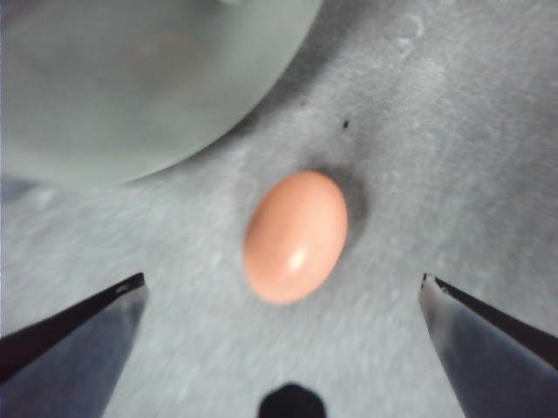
Input: sideways and vertical correction to aim the gripper at the egg located at (x=295, y=237)?
Output: Right by 0.004 m and up by 0.002 m.
Input: Say the depth of the egg located at (x=295, y=237).
Output: About 0.163 m.
